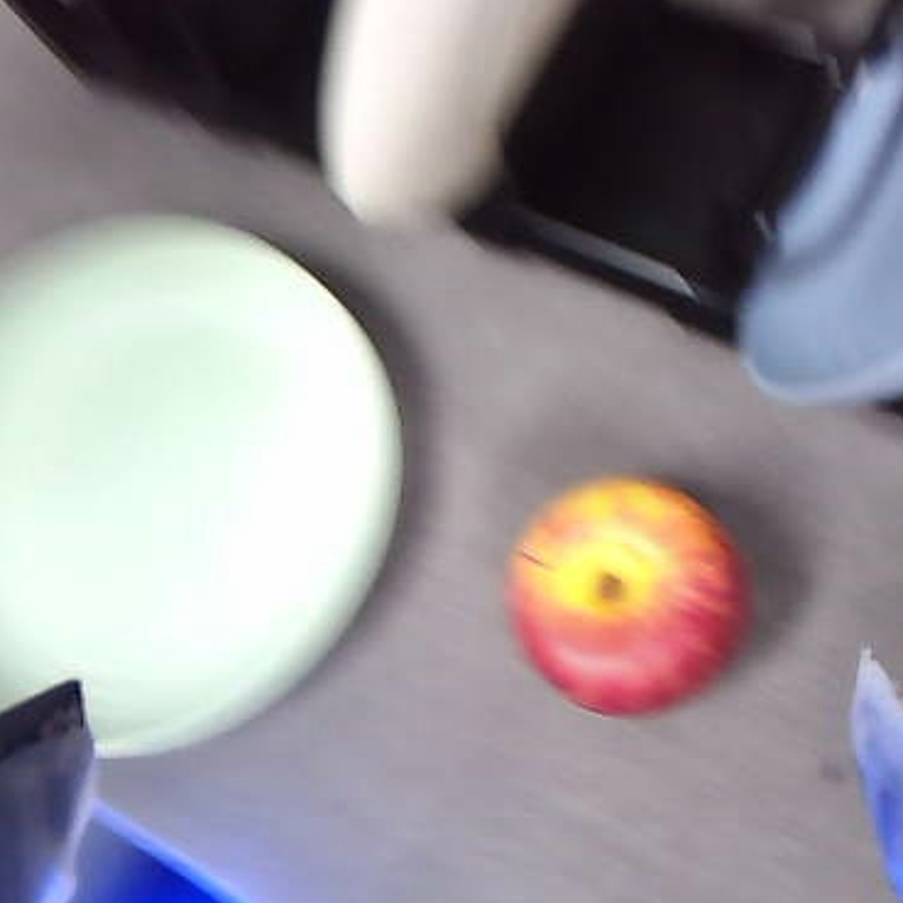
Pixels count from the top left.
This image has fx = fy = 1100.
To reach the apple at 630,595, the hand has to go right.
For alignment with the green plate at 135,480, the direction of travel is left.
Counting only the direction the gripper points, the green plate at 135,480 is ahead of the jaw tips by 28.3 centimeters.
